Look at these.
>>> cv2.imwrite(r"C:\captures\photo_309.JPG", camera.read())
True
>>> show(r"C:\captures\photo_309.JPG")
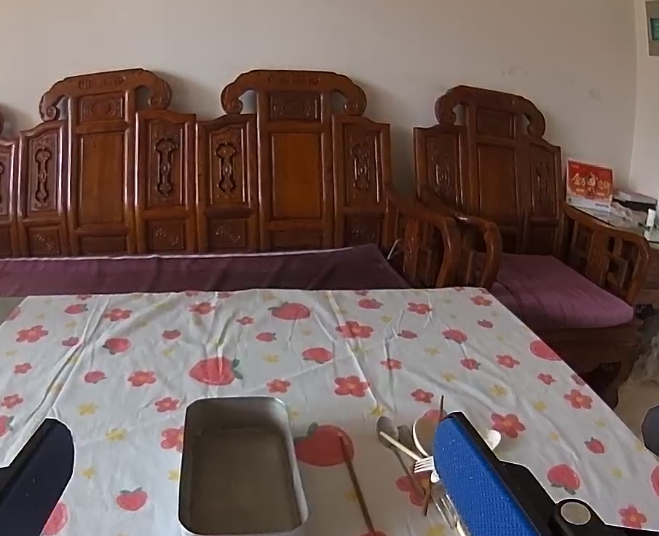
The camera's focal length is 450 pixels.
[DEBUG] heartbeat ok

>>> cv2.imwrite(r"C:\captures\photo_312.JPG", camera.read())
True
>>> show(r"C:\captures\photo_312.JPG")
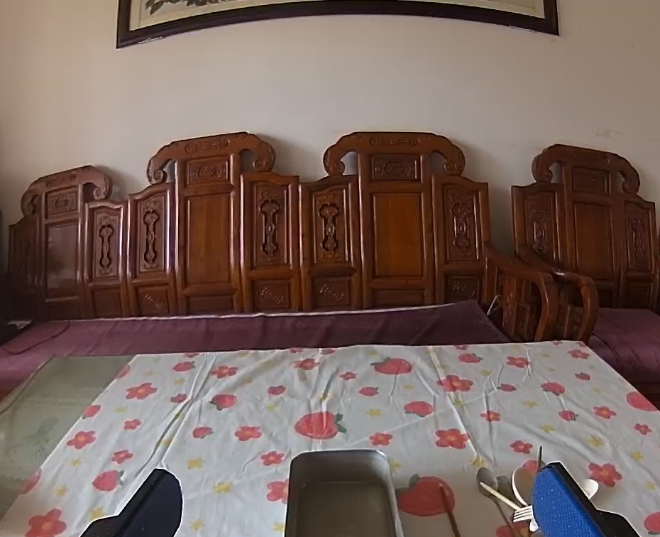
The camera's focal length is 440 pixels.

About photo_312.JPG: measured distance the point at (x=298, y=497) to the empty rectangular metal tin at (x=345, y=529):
0.08 m
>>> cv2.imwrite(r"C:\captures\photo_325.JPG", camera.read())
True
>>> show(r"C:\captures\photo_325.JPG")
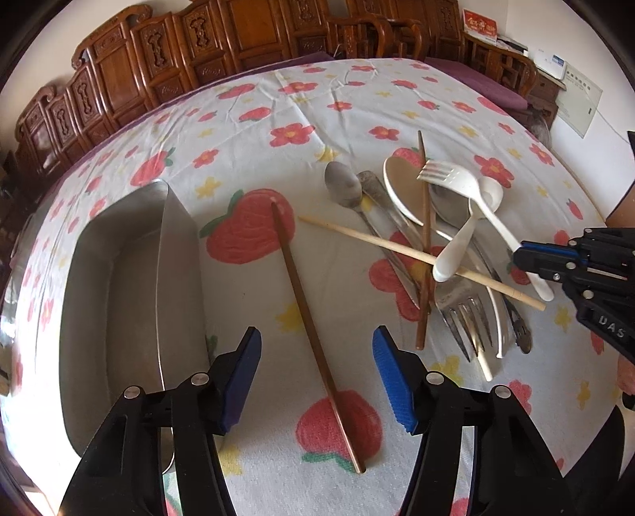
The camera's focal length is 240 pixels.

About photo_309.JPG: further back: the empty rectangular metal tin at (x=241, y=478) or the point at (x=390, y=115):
The point at (x=390, y=115)
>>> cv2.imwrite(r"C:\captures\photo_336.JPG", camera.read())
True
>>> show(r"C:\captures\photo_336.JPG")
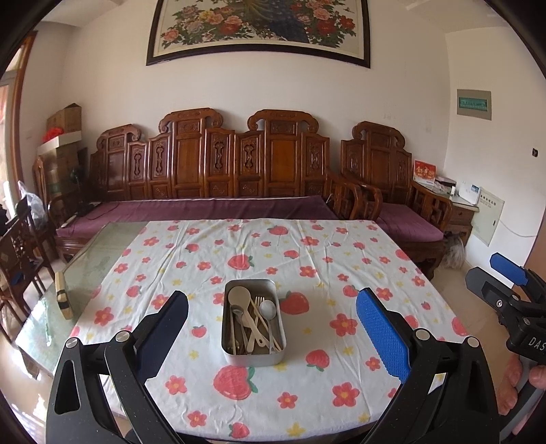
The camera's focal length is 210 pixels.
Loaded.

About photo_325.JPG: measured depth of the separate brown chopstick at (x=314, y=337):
0.15 m
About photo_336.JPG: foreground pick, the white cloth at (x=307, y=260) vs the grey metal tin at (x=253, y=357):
The grey metal tin
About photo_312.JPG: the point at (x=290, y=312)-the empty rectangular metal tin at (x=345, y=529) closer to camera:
The empty rectangular metal tin at (x=345, y=529)
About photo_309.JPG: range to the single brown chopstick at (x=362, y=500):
0.45 m
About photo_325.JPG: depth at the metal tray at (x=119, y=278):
0.18 m
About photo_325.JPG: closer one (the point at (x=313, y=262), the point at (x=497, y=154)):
The point at (x=313, y=262)
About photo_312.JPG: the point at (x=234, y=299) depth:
1.61 m
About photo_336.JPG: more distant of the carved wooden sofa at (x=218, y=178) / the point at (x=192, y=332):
The carved wooden sofa at (x=218, y=178)
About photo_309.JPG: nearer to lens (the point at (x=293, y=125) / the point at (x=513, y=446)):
The point at (x=513, y=446)
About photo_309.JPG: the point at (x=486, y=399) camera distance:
0.65 m
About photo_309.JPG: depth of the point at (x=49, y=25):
1.29 m
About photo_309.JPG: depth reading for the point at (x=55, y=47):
1.33 m
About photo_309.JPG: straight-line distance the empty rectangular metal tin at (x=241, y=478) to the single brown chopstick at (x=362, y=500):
0.14 m
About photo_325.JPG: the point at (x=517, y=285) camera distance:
0.15 m
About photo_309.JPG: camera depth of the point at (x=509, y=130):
1.68 m
